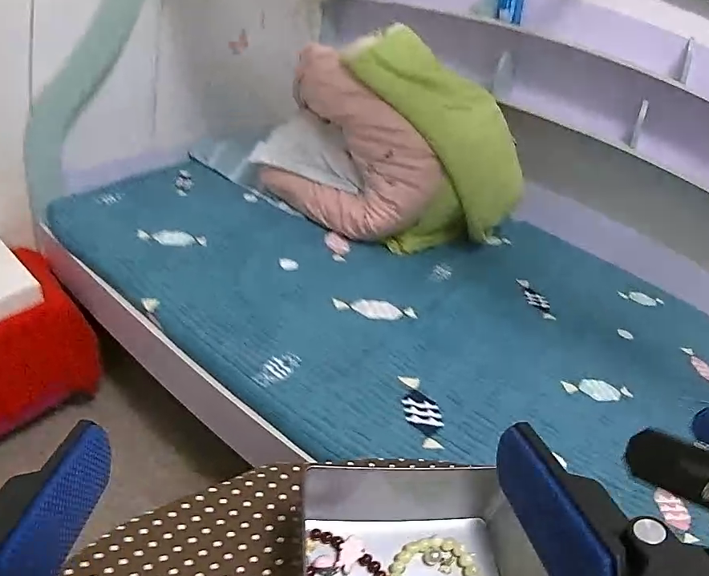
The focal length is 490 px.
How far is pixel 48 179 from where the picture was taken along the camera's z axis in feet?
3.663

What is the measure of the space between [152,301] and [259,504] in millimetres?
712

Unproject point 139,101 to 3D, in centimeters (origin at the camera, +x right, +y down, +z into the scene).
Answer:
(-61.4, -54.9, 126.5)

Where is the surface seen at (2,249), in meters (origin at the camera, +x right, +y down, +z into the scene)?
(-0.881, -0.099, 1.011)

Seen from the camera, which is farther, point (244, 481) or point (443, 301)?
point (443, 301)

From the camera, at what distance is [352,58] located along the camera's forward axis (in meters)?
1.175

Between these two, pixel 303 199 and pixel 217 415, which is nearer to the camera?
pixel 217 415

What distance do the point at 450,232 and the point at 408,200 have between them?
0.214 metres

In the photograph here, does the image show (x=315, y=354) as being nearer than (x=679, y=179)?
Yes

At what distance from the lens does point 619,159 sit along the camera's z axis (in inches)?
53.00

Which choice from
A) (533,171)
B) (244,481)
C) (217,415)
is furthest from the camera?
(533,171)

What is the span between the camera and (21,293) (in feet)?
2.958

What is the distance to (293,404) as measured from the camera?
2.541ft

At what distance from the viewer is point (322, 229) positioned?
1296 mm

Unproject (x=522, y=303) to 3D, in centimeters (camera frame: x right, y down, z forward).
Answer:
(41.5, 3.7, 116.6)

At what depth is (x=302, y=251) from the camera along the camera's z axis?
3.879ft

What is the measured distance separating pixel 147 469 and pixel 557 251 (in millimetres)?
1321

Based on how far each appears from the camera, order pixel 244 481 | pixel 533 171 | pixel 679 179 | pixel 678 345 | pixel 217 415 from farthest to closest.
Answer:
pixel 533 171, pixel 679 179, pixel 678 345, pixel 217 415, pixel 244 481

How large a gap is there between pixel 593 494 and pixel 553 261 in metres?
1.434

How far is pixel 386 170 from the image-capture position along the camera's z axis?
117.9 centimetres

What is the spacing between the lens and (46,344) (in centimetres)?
96.4

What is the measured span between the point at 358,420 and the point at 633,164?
1184 mm

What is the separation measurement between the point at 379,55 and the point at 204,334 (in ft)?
2.710
